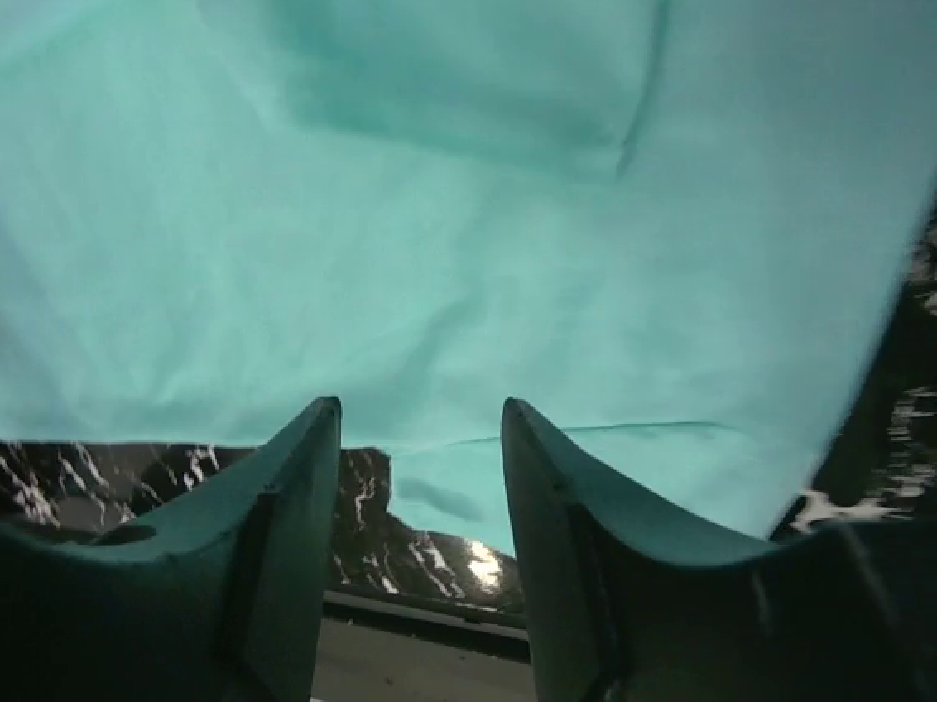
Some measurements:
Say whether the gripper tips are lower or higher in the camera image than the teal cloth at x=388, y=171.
lower

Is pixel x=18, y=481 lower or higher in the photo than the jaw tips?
lower

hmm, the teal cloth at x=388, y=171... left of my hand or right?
left

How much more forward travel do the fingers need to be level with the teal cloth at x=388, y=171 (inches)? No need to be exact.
5 in

